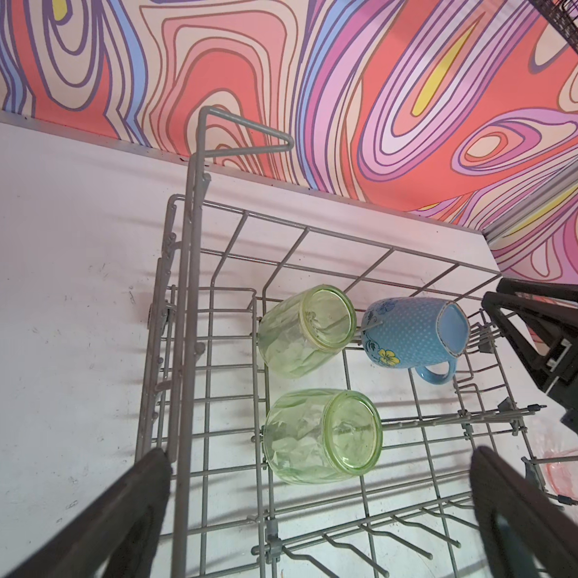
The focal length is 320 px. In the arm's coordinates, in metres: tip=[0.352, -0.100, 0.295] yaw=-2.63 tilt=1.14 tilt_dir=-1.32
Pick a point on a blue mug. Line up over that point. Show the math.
Blue mug: at (410, 333)
Spot straight below the gripper: (171, 507)
Gap right in the picture ≈ 0.184 m
Gap up in the picture ≈ 0.141 m
Picture right, in the arm's axes = (cos(yaw), sin(yaw)) = (cos(-2.63), sin(-2.63)) = (-0.872, -0.490)
Picture up, in the arm's axes = (-sin(yaw), cos(yaw)) = (0.490, -0.872)
Move = gap right × picture right + gap up × picture up = 0.184 × (-0.872, -0.490) + 0.141 × (0.490, -0.872) = (-0.091, -0.213) m
New position = tip + move = (0.352, -0.100) + (-0.091, -0.213) = (0.261, -0.313) m
Length of the move = √((-0.091)² + (-0.213)²) = 0.232 m
Already lined up (within 0.02 m)? 0.232 ≥ 0.02, so no
